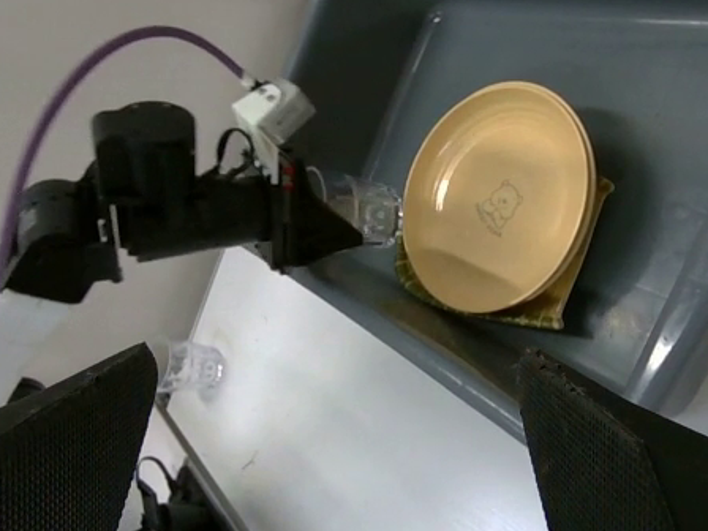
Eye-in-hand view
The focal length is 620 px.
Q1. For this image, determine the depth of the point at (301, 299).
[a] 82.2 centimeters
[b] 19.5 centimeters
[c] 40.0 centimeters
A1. [a] 82.2 centimeters

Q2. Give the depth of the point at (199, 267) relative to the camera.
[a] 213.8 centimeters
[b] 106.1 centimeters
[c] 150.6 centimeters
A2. [b] 106.1 centimeters

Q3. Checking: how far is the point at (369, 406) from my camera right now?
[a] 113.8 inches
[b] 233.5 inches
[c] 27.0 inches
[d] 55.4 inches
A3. [c] 27.0 inches

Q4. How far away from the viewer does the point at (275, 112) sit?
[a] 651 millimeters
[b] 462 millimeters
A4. [b] 462 millimeters

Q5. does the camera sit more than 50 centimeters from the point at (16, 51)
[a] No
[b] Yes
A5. [b] Yes

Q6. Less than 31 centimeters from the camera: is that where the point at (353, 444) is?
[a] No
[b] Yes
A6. [a] No

